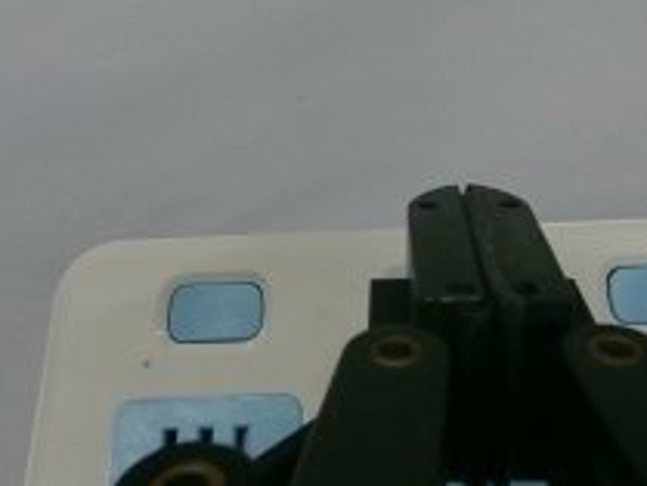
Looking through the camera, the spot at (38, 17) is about 19.9cm away.
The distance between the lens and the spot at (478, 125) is 17.0cm.
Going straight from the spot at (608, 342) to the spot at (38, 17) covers 18.6cm.
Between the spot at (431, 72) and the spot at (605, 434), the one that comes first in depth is the spot at (605, 434).
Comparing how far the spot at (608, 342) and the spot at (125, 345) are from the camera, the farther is the spot at (125, 345).
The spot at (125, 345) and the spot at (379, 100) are 8.9cm apart.
